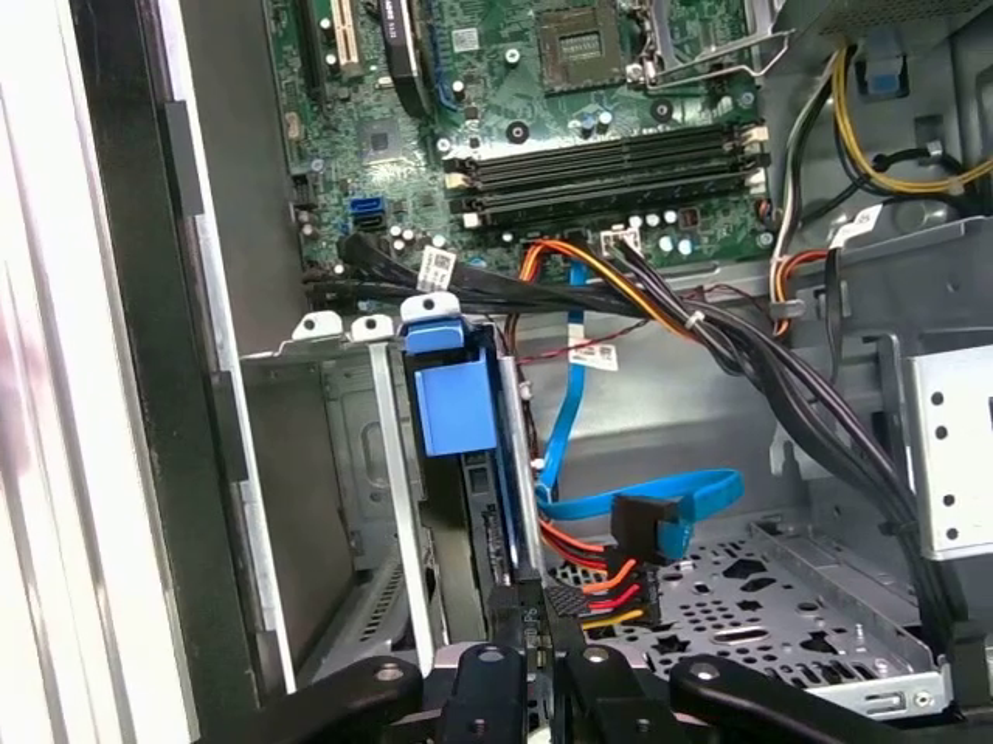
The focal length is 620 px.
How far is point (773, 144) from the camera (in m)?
0.32
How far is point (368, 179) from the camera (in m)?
0.32
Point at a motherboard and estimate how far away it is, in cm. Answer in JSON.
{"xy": [467, 127], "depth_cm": 31.9}
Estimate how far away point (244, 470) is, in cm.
17.5
